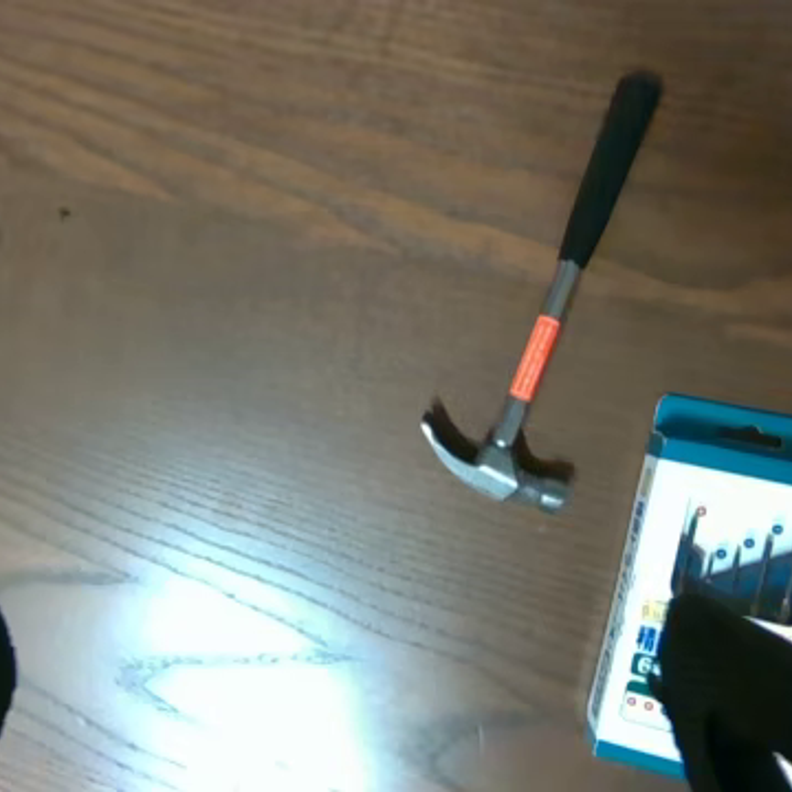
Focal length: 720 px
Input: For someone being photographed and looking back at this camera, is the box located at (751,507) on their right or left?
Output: Left
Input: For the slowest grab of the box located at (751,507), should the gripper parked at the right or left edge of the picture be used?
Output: Left
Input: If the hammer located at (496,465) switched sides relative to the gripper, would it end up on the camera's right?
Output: No
